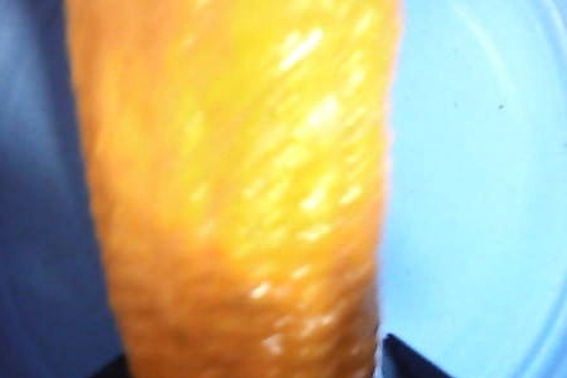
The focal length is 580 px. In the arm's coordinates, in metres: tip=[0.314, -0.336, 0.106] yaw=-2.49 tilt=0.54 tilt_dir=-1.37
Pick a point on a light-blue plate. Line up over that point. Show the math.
Light-blue plate: pixel (525, 245)
Going straight down, the gripper lands at: (274, 353)
Gap right in the picture ~ 0.083 m
Gap up in the picture ~ 0.026 m
Picture right, in the arm's axes = (cos(yaw), sin(yaw)) = (cos(-2.49), sin(-2.49)) = (-0.795, -0.606)
Picture up, in the arm's axes = (-sin(yaw), cos(yaw)) = (0.606, -0.795)
Move = gap right * picture right + gap up * picture up = 0.083 * (-0.795, -0.606) + 0.026 * (0.606, -0.795) = (-0.050, -0.071) m
Goal = tip + move = (0.314, -0.336) + (-0.050, -0.071) = (0.264, -0.407) m
Distance to move = sqrt((-0.050)**2 + (-0.071)**2) = 0.087 m
Lined up to begin with (within 0.02 m)? 0.087 >= 0.02, so no
